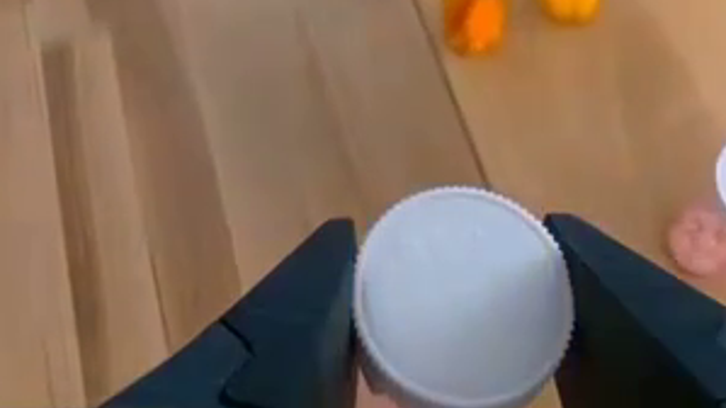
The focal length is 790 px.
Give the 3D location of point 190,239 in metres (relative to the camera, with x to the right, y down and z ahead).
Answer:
(-0.091, 0.018, 0.423)

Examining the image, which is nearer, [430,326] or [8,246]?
[430,326]

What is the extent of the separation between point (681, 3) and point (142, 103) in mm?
299

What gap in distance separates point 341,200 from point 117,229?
12.1 centimetres

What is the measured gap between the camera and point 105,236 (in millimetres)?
427

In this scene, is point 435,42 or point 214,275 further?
point 214,275

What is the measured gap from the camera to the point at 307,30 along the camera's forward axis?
45.4 centimetres

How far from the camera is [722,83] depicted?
263 millimetres

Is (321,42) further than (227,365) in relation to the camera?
Yes

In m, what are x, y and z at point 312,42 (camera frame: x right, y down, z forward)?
(-0.029, -0.094, 0.452)

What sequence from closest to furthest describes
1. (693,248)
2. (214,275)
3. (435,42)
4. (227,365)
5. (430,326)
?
(227,365) < (430,326) < (693,248) < (435,42) < (214,275)

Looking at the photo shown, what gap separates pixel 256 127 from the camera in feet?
1.441

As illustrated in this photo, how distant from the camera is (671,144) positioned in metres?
0.260

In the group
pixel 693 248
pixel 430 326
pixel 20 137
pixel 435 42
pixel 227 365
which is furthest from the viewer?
pixel 20 137

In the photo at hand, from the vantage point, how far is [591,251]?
93mm

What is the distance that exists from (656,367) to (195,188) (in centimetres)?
38.0

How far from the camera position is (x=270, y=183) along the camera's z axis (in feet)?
1.404

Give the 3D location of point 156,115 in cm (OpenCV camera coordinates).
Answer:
(-11.7, -5.1, 44.7)

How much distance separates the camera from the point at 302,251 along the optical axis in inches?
3.70

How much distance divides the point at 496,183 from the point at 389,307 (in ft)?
0.581

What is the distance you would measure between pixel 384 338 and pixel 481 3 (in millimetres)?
182

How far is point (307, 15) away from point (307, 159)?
0.298ft

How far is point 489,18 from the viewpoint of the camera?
10.17 inches
